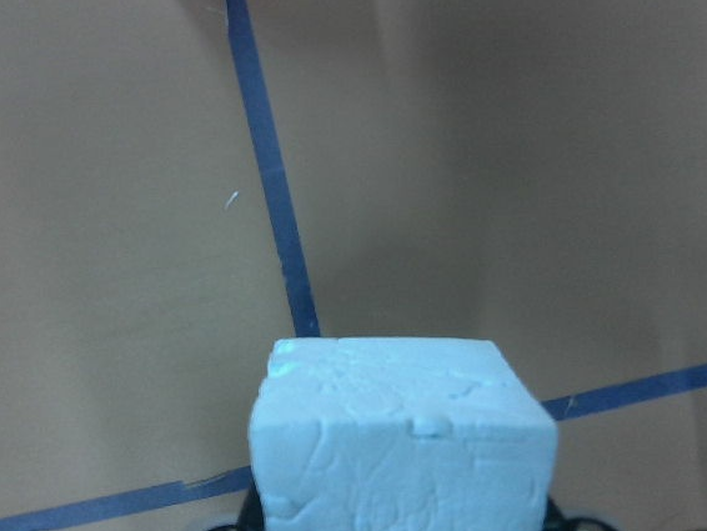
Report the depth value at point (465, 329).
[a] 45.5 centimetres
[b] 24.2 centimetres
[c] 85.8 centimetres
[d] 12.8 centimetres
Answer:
[b]
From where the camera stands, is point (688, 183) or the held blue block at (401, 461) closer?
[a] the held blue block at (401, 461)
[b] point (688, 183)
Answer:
[a]
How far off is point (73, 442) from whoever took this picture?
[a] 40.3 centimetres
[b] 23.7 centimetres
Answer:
[b]
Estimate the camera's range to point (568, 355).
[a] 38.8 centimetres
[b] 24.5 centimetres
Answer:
[b]
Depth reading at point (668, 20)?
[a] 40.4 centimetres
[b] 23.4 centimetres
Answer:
[b]
